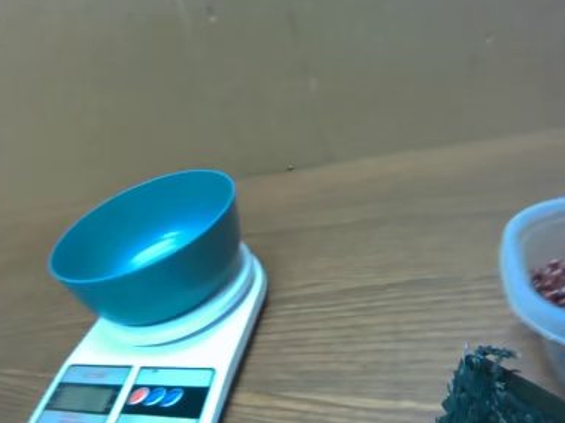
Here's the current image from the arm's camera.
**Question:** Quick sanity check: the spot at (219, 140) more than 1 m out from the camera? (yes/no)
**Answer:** no

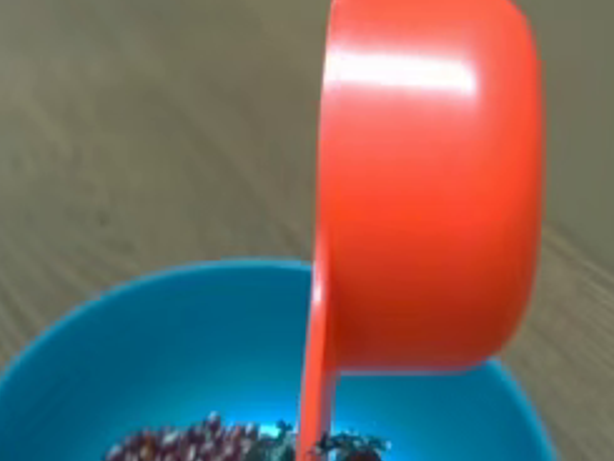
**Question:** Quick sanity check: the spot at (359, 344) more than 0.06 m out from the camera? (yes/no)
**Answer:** yes

